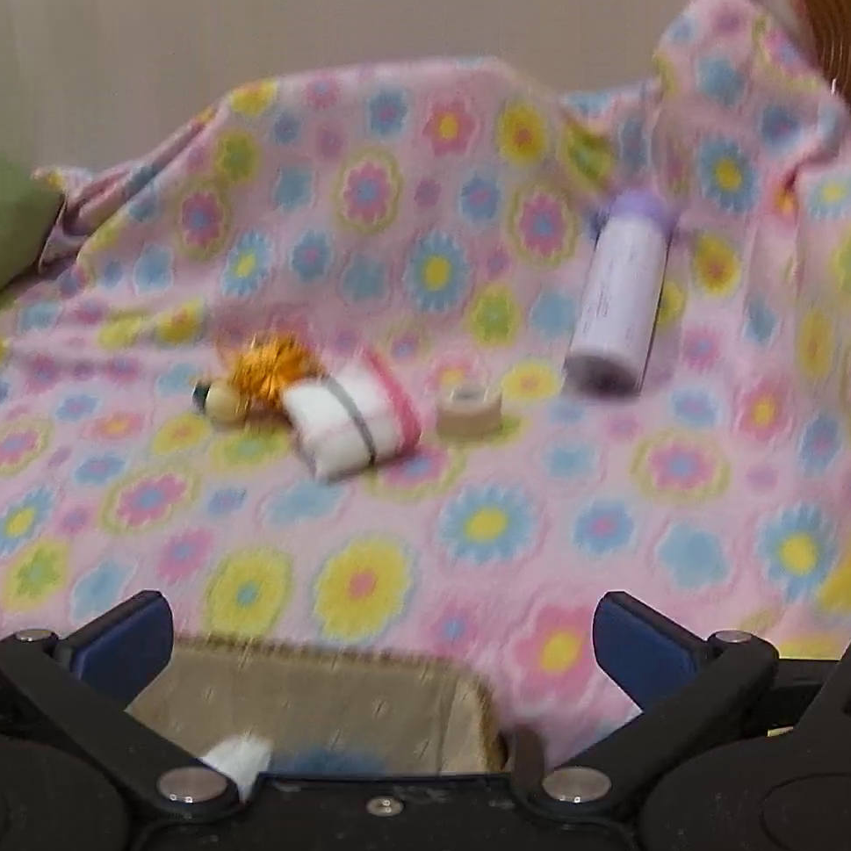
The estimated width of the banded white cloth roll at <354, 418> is 7.8 cm.
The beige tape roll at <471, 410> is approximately 4.6 cm in width.
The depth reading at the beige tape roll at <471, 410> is 45.7 cm.
